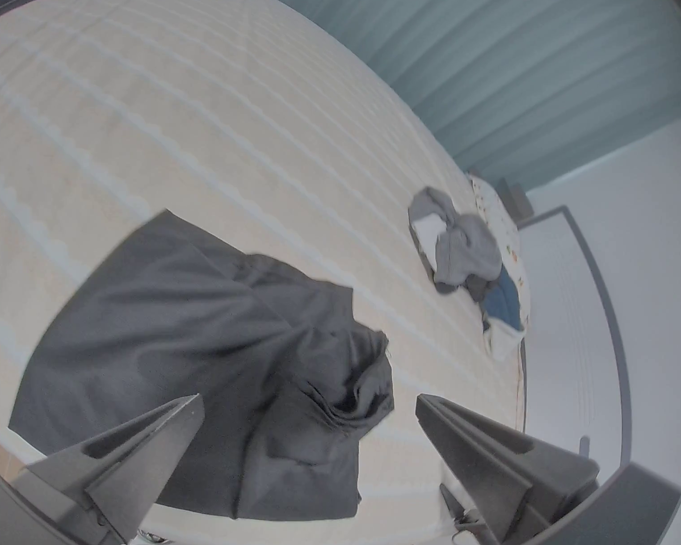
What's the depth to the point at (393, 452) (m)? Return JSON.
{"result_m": 0.251}
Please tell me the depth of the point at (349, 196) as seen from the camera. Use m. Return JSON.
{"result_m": 0.353}
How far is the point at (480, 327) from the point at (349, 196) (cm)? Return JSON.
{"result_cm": 50.4}
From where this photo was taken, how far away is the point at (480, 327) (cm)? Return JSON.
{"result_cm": 57.9}
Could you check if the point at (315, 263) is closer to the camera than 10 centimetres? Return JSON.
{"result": false}
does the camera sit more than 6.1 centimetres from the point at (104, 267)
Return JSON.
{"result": true}
